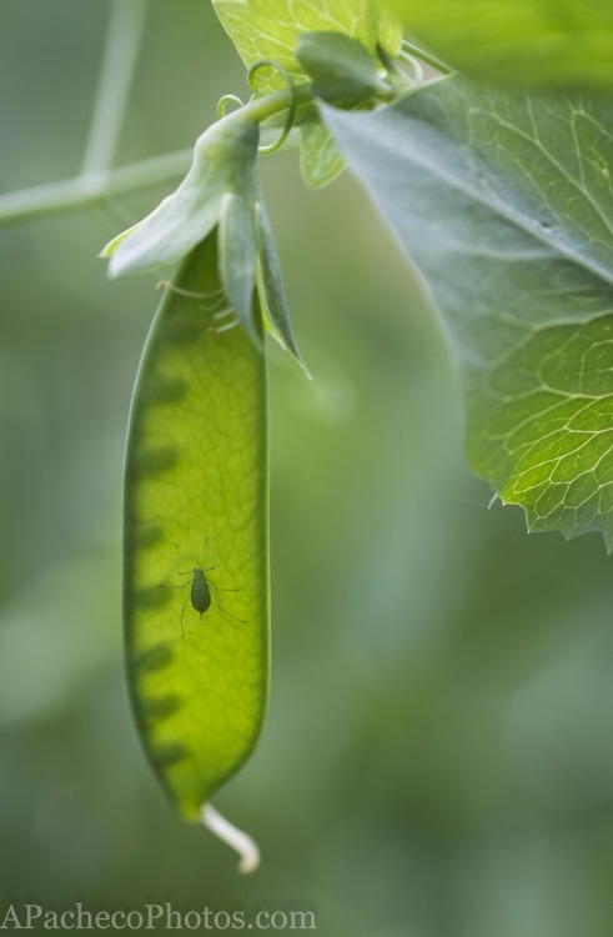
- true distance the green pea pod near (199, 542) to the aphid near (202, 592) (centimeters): 0.5
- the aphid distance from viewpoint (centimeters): 16.5
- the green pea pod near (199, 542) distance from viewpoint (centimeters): 16.3
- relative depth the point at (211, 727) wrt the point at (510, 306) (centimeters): 3.0
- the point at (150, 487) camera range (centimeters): 15.9
